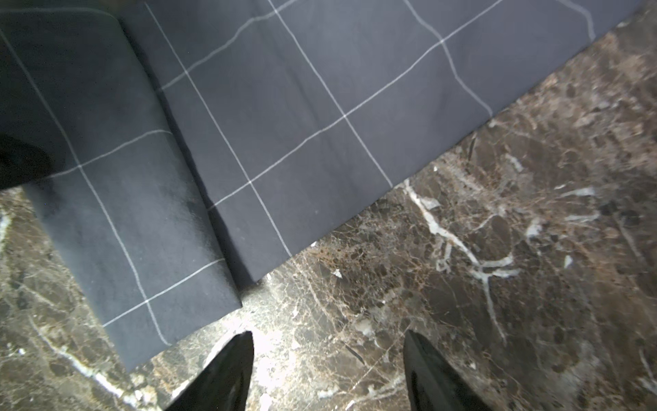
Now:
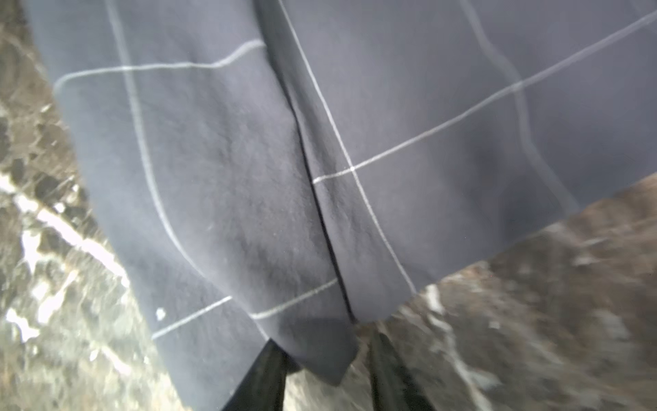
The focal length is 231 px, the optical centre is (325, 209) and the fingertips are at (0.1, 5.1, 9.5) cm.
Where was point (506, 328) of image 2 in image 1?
[442, 170]
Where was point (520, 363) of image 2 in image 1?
[453, 192]
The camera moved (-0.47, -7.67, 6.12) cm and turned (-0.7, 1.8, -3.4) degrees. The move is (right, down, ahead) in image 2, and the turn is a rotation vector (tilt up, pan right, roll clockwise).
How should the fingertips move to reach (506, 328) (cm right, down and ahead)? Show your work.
Match in image 1: (442, 170)
Lens distortion: small, but non-square pixels can throw off triangulation
Depth by eye ≈ 11.1 cm
Right of the camera ≈ 8.8 cm
Down from the camera ≈ 5.3 cm
Offset = (right, down, depth) − fingertips = (8.8, 5.3, 11.1) − (0.1, 5.1, 9.5) = (8.7, 0.2, 1.6) cm
Between the fingers? no
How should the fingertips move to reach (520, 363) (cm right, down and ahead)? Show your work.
Match in image 1: (453, 192)
Lens distortion: small
With the camera's turn undone = (453, 192) rotated by (0.7, -1.8, 3.4) degrees = (445, 197)
Shift in y = 197 − 363 = -166 px
Pixels from centre = 197 − 209 = -12 px
Depth = (focal length × move down − pixels from centre × move ahead) / shift = (231 × (-7.67) − (-12) × 6.12) / (-166) = (-1771.77 − (-73.44)) / (-166) = -1698.33 / (-166) = 10.2 cm
Right of the camera ≈ 8.7 cm
Down from the camera ≈ 6.4 cm
Offset = (right, down, depth) − fingertips = (8.7, 6.4, 10.2) − (0.1, 5.1, 9.5) = (8.6, 1.3, 0.7) cm
Between the fingers? no
